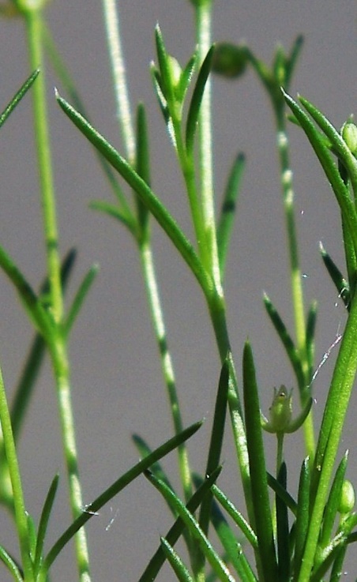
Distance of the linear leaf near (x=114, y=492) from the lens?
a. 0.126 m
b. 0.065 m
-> b. 0.065 m
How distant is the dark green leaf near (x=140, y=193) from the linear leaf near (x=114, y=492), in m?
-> 0.014 m
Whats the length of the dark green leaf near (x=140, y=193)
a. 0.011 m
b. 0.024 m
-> a. 0.011 m
